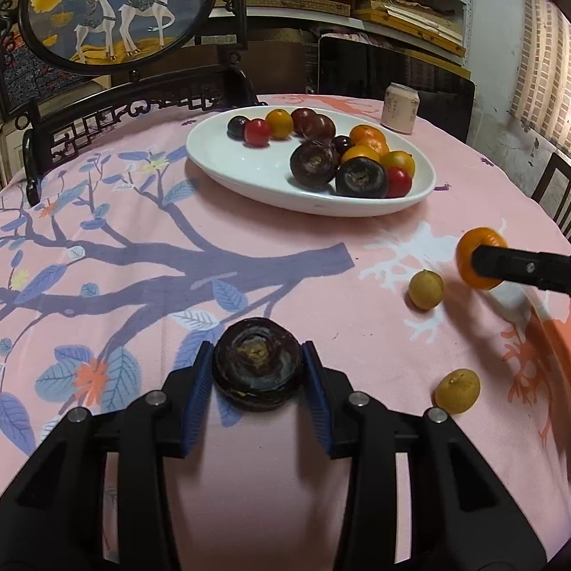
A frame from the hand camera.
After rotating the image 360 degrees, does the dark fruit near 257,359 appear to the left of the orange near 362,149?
yes

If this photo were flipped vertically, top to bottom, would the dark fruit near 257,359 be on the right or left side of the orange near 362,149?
left

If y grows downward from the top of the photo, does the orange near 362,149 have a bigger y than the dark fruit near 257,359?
no

